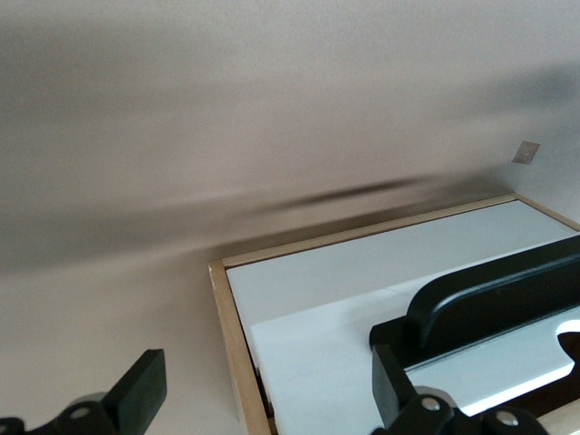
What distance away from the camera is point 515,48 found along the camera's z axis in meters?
0.301

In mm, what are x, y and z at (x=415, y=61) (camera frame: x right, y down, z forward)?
(96, -126, 274)

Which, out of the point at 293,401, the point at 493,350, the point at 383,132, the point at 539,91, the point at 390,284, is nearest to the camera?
the point at 293,401

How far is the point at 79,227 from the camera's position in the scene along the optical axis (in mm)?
247

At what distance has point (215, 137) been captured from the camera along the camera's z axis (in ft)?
0.818

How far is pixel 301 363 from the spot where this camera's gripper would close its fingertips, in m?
0.057

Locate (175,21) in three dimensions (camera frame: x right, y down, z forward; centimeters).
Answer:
(-7.0, -11.9, 20.7)

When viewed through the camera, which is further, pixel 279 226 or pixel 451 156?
pixel 451 156

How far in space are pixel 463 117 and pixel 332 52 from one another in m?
0.148

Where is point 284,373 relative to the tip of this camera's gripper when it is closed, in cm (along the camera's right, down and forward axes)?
(0.5, 2.8, 4.4)

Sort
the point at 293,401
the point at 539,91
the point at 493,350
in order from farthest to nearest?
the point at 539,91
the point at 493,350
the point at 293,401

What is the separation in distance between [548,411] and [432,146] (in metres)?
0.217

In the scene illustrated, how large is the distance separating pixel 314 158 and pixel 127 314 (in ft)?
0.669

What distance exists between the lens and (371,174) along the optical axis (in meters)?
0.313

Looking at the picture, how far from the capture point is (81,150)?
0.223 m

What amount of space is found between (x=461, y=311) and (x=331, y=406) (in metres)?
0.093

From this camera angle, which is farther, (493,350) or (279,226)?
(279,226)

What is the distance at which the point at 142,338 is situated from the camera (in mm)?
314

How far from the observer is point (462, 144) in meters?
0.334

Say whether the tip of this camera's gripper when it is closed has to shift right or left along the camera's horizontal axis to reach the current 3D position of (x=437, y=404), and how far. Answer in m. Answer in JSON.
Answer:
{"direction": "right", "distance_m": 0.053}

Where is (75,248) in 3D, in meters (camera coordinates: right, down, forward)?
(-0.158, 0.020, 0.253)

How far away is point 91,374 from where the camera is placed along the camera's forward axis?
12.34 inches

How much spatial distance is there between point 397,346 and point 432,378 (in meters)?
0.025

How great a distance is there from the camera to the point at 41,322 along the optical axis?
0.271 meters

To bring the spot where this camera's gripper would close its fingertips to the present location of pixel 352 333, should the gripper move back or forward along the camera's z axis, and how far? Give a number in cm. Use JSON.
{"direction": "forward", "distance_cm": 6.7}

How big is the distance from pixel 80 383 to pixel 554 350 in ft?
1.228

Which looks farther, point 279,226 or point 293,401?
point 279,226
